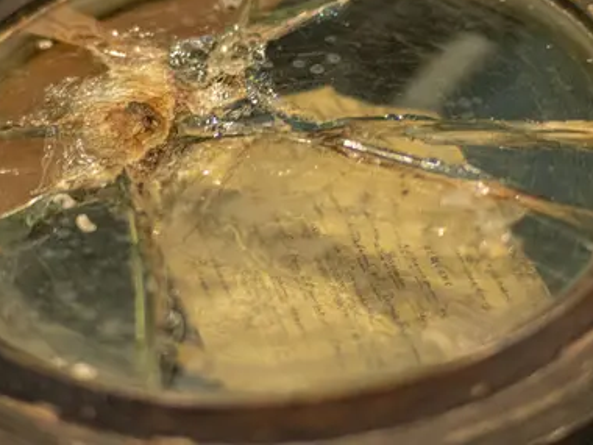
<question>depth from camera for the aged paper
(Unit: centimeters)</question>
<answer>49 cm.</answer>
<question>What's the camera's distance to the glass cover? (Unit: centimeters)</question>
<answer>52 cm.</answer>
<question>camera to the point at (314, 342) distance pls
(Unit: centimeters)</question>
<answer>47 cm.</answer>
